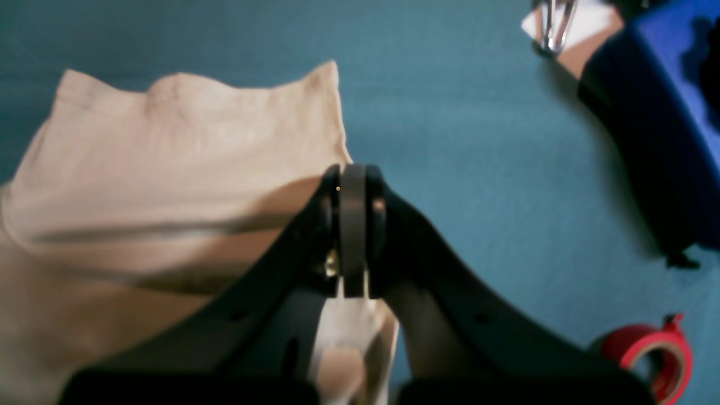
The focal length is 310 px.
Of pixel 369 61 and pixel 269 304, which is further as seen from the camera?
pixel 369 61

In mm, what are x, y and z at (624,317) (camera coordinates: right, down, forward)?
(145, 63, 166)

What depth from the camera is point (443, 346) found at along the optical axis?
62 millimetres

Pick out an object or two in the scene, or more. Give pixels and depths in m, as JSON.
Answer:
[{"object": "desk", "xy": [450, 85], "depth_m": 0.168}]

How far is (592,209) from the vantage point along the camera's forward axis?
6.57 inches

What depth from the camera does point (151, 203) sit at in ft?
0.540

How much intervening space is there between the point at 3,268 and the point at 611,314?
33.7 cm

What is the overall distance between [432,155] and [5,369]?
0.875 feet

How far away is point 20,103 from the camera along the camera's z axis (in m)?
0.170

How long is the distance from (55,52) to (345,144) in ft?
0.559

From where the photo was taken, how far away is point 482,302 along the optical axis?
61mm

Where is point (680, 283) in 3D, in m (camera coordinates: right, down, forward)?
(0.176, 0.044, 0.166)

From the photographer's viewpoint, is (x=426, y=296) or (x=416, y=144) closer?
(x=426, y=296)

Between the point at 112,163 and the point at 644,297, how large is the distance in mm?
299

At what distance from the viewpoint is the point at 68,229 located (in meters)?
0.165

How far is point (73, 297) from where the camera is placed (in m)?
0.167

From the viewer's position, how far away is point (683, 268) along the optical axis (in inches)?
6.53
